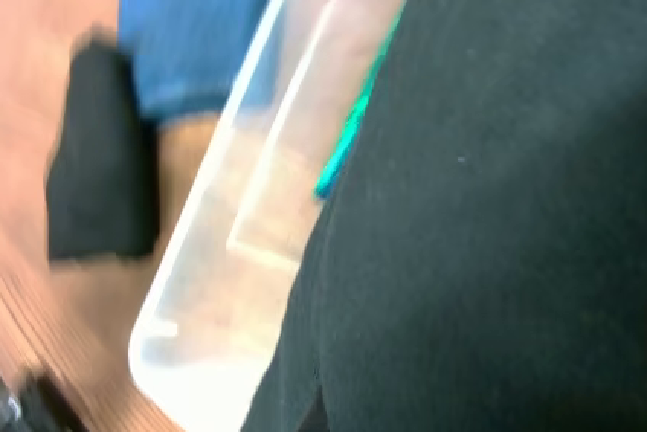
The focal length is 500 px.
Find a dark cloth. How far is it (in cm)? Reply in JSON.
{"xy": [101, 185], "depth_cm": 51.8}
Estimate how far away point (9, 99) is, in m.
0.766
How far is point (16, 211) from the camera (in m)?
0.715
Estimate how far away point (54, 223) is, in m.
0.557
